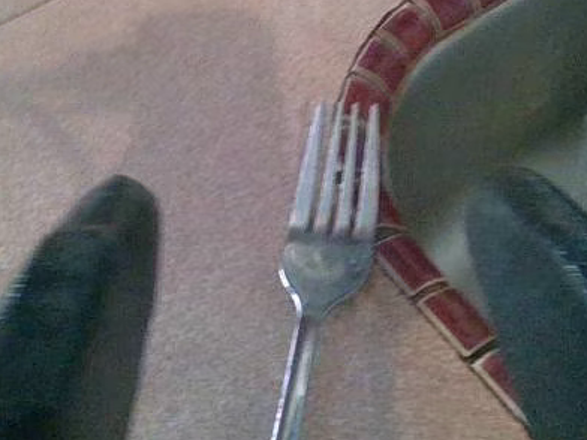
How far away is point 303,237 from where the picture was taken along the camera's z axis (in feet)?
0.54

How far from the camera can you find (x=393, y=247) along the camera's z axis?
164 millimetres

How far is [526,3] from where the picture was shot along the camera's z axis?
22.4cm

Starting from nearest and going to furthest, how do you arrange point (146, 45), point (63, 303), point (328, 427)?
point (63, 303), point (328, 427), point (146, 45)

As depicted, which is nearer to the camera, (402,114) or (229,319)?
(229,319)

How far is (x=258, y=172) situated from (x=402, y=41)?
7.2 centimetres

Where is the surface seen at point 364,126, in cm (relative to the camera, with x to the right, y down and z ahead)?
(2.2, -2.9, 18.8)

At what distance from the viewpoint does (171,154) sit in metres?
0.18

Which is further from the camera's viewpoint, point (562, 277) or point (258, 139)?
point (258, 139)

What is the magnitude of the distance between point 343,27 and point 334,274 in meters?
0.10

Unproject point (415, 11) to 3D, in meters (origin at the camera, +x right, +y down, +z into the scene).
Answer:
(0.043, -0.073, 0.207)

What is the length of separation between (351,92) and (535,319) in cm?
12.2

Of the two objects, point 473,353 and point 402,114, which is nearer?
point 473,353

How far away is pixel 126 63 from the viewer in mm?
210

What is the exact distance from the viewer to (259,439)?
13.8 cm

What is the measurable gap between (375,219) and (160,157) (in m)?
0.07

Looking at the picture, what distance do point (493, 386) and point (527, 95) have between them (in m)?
0.17

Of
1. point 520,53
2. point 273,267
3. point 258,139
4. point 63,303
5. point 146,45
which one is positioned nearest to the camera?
point 63,303

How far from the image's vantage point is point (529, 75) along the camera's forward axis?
10.28 inches

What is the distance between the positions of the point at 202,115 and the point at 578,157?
19.5cm

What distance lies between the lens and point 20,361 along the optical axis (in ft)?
0.20

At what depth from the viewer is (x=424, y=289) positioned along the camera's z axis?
15.7 cm

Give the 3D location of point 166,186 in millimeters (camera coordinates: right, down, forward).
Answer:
(-38, -10, 178)
